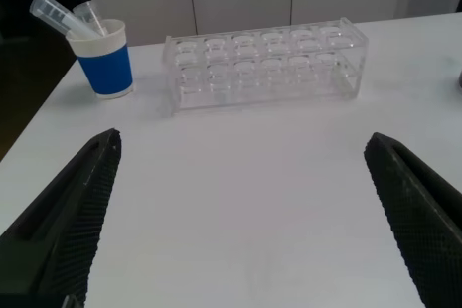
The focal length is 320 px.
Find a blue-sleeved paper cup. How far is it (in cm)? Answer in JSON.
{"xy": [100, 53], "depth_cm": 41.5}
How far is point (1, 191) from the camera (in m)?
0.339
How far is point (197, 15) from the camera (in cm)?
134.5
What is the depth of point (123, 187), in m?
0.326
